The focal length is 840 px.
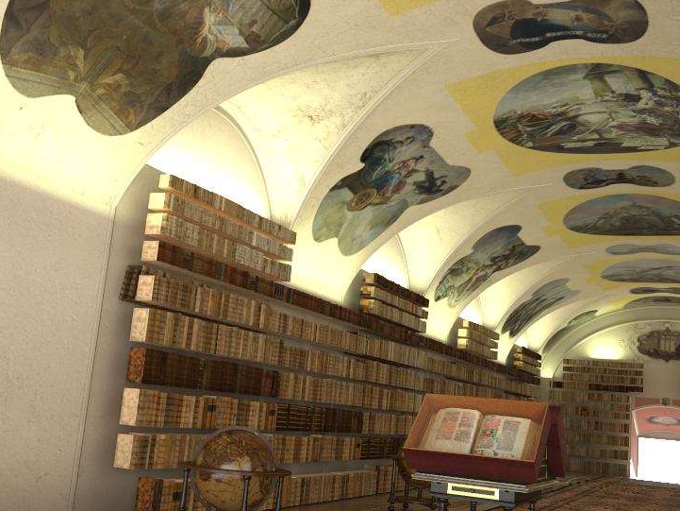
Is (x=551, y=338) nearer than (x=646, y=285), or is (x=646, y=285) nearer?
(x=646, y=285)

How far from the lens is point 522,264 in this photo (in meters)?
25.9

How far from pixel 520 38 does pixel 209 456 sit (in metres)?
7.69

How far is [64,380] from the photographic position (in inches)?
423

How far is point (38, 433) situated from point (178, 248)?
317cm

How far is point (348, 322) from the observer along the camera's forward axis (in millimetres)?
17537

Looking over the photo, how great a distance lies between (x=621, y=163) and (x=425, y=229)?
17.7ft

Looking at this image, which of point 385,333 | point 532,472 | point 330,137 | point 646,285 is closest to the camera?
point 532,472

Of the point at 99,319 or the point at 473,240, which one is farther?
the point at 473,240

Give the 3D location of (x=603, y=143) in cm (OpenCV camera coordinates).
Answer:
(534, -228, 1695)

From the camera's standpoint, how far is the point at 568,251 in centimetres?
2598

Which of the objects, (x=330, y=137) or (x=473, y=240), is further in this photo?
(x=473, y=240)

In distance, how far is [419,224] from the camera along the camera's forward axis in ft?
70.6

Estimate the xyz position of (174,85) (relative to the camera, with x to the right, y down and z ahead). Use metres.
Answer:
(-2.21, -2.28, 11.23)

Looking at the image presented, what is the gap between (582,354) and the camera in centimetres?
3766

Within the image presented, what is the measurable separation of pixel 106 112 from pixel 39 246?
1894 mm

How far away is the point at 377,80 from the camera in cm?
1352

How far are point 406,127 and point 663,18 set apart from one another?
16.4 ft

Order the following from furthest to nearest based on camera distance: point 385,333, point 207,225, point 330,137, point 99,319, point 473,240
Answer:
point 473,240, point 385,333, point 330,137, point 207,225, point 99,319

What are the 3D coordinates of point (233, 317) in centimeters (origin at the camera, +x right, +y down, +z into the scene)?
(-170, 99, 1337)

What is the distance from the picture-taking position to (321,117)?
14.4 metres

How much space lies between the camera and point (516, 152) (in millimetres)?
17380

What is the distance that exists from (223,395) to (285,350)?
4.57ft
